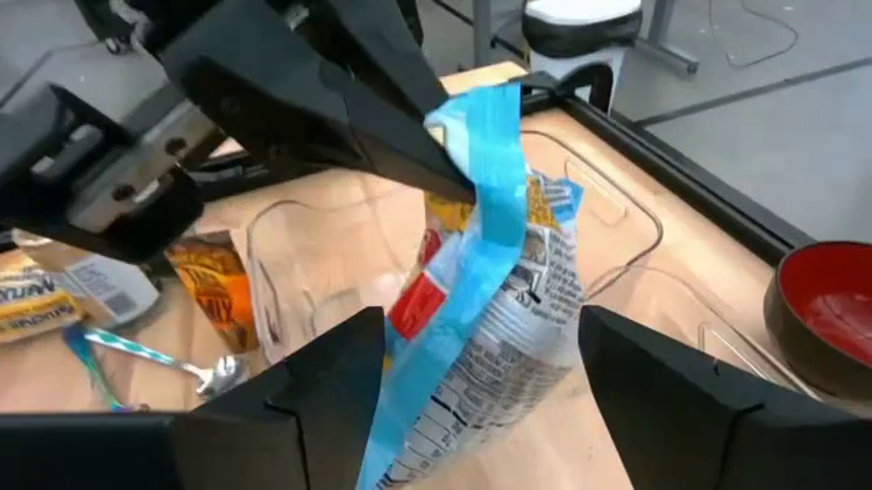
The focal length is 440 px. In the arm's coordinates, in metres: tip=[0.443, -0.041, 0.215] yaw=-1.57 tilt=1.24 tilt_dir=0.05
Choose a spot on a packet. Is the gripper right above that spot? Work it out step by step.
Packet: at (507, 320)
Going straight down, the gripper lands at: (481, 322)
Offset right in the image ≈ 0.007 m
Offset up in the image ≈ -0.001 m
Image right, in the arm's axes = (cos(yaw), sin(yaw)) = (cos(-1.57), sin(-1.57)) = (0.001, -1.000)
Image up, in the arm's axes = (-sin(yaw), cos(yaw)) = (1.000, 0.001)
Move = offset right × image right + offset up × image up = 0.007 × (0.001, -1.000) + (-0.001) × (1.000, 0.001) = (-0.001, -0.007) m
New position = tip + move = (0.443, -0.041) + (-0.001, -0.007) = (0.442, -0.048) m
Length of the move = √((-0.001)² + (-0.007)²) = 0.007 m
Lined up (within 0.02 m)? 0.007 < 0.02, so yes
